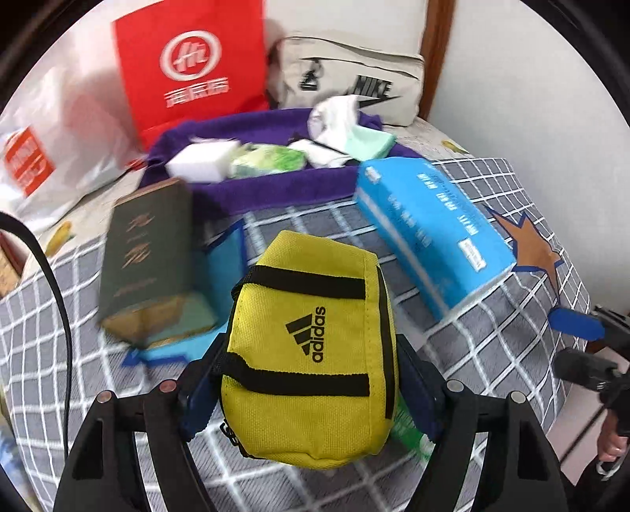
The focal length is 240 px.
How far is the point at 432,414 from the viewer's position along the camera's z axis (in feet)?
0.208

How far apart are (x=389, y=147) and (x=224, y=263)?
252mm

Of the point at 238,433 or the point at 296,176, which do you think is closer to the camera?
the point at 238,433

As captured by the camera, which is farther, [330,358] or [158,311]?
[158,311]

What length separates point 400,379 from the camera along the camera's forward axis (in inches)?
3.76

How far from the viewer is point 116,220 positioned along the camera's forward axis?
0.474ft

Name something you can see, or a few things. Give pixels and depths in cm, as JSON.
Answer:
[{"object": "checked bedcover", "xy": [491, 354], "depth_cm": 16.7}]

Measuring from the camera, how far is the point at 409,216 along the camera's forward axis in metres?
0.179

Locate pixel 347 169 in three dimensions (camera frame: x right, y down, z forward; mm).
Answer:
(38, -107, 230)

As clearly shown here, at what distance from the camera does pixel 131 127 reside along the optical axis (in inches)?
10.48

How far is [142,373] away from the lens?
141 millimetres

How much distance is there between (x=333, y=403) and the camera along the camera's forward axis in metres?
0.085

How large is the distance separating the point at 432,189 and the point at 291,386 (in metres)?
0.196

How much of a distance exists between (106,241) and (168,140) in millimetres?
250

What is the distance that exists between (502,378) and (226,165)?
353 mm

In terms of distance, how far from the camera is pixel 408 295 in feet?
0.650

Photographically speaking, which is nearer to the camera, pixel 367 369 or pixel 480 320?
pixel 367 369

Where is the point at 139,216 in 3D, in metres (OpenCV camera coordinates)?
(-0.131, -0.043, 0.147)
